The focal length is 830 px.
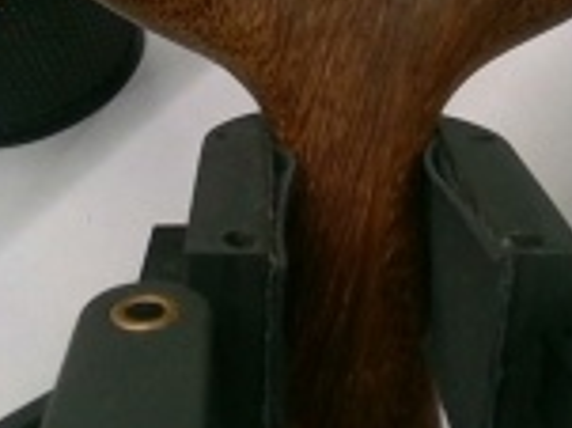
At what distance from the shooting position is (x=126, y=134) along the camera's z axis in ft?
0.848

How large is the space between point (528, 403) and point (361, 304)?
0.068ft

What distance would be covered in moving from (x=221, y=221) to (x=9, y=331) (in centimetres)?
16.1

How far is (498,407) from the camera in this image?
7.4 centimetres

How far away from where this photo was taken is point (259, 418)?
0.248ft

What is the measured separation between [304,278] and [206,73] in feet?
0.629

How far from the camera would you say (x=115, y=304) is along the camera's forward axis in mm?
69

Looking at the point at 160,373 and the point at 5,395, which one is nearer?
the point at 160,373

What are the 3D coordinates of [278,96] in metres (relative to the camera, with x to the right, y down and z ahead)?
(-0.001, -0.012, 0.084)

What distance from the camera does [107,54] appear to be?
26.3 centimetres

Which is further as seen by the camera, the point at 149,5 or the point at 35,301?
the point at 35,301

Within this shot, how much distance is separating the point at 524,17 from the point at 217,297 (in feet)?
0.137

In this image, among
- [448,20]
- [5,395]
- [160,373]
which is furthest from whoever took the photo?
[5,395]

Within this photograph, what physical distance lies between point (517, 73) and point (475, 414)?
18.7 cm

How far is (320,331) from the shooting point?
88 mm

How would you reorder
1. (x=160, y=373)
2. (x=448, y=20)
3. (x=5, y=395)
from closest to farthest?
(x=160, y=373)
(x=448, y=20)
(x=5, y=395)

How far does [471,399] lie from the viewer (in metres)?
0.077

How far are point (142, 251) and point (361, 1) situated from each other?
0.158 m

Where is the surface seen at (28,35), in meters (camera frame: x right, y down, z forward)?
(-0.076, -0.053, 0.238)

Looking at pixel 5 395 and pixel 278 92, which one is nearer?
pixel 278 92

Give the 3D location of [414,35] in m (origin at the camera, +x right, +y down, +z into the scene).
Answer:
(0.013, -0.018, 0.081)

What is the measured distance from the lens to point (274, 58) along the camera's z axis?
82 millimetres

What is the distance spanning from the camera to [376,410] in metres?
0.089
